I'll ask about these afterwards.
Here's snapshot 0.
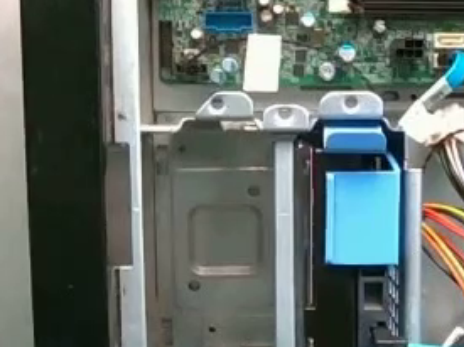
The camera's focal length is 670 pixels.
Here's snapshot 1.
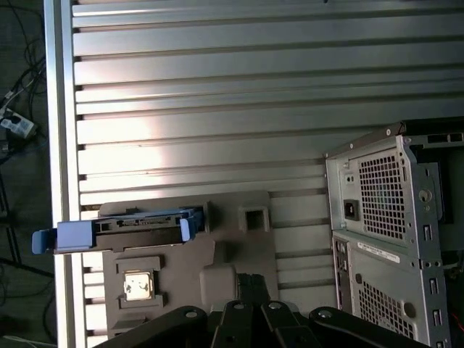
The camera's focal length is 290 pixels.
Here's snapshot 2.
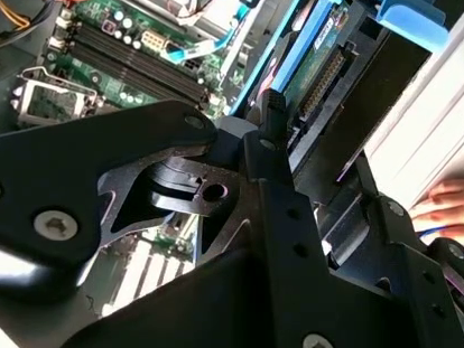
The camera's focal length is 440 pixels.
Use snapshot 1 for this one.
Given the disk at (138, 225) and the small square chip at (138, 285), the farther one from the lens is the small square chip.
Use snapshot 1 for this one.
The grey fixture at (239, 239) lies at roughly 37 cm from the camera.
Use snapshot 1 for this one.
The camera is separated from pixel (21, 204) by 118 cm.
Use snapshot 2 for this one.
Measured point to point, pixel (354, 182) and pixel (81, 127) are 8 cm apart.
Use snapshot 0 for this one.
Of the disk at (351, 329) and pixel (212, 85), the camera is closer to the disk at (351, 329).
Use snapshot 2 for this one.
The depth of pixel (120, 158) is 9 cm.
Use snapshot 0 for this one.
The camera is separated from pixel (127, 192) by 17 cm.
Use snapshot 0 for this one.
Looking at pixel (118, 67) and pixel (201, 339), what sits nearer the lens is pixel (118, 67).
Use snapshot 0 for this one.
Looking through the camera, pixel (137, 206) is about 18 cm away.
